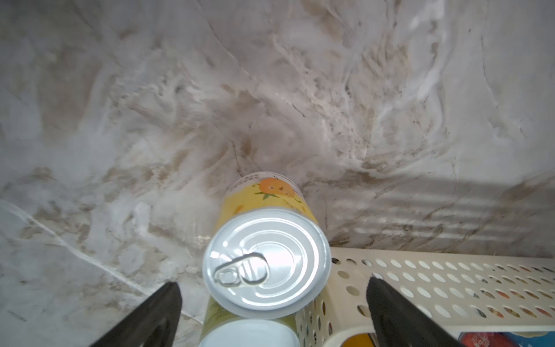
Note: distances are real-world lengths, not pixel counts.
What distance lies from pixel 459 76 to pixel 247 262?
0.657 feet

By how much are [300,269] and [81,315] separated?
22.6 centimetres

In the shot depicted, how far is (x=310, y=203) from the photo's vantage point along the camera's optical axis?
0.172m

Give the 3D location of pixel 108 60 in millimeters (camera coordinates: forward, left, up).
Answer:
(124, 105, 72)

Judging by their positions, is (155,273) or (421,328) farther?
(155,273)

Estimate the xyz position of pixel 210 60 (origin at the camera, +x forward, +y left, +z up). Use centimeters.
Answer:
(12.9, 4.2, 7.5)

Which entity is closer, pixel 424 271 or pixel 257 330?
pixel 257 330

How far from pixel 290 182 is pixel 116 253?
0.530 feet

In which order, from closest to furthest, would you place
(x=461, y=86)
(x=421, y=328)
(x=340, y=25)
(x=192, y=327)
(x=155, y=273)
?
1. (x=421, y=328)
2. (x=340, y=25)
3. (x=461, y=86)
4. (x=155, y=273)
5. (x=192, y=327)

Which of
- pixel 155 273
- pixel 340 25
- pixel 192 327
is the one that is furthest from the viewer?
pixel 192 327

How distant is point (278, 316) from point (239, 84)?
14.7cm

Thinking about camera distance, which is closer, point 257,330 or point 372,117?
point 257,330

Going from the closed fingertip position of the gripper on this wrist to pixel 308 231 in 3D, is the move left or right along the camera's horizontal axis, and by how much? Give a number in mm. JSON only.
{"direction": "right", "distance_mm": 19}

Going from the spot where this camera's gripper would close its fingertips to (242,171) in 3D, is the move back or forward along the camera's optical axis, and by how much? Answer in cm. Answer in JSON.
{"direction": "forward", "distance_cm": 6.2}

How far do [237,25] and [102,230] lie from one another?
181mm

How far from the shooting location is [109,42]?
121 mm

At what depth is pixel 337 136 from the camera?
0.155m

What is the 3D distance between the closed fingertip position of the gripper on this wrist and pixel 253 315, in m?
0.043

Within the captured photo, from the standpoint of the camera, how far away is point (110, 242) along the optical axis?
0.166m

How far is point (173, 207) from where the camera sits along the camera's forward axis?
0.161 m

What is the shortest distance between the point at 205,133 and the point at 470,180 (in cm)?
23.8

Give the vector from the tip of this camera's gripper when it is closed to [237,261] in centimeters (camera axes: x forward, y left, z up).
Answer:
(1.6, 2.1, 0.7)

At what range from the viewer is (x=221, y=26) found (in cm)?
12.4

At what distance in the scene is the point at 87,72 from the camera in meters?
0.125

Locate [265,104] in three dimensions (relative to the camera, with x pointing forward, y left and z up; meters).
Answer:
(0.142, 0.006, 0.052)

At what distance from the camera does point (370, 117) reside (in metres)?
0.153

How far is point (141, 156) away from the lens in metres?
0.145
